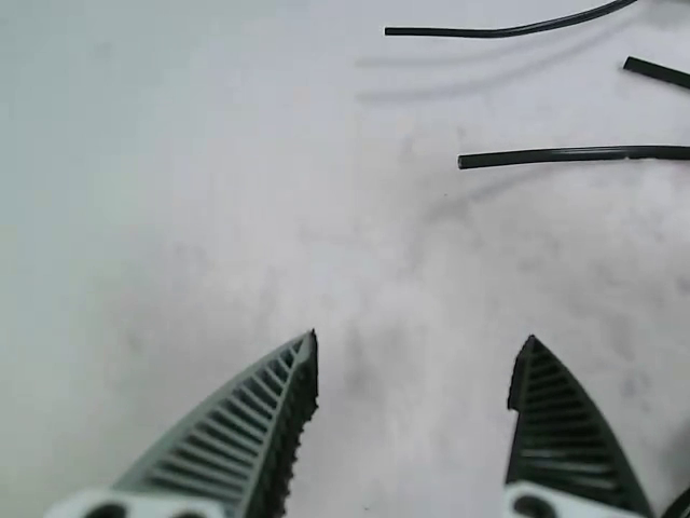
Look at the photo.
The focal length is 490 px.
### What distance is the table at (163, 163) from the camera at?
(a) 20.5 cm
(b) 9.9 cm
(a) 20.5 cm

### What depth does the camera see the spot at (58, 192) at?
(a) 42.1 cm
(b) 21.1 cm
(b) 21.1 cm

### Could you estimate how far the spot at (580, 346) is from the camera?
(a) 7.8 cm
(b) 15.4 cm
(b) 15.4 cm

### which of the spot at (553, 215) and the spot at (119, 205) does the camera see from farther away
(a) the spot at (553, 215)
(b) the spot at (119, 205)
(b) the spot at (119, 205)

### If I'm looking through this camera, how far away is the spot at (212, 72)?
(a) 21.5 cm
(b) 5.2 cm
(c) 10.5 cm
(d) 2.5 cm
(a) 21.5 cm

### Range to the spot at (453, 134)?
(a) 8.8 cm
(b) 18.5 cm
(b) 18.5 cm

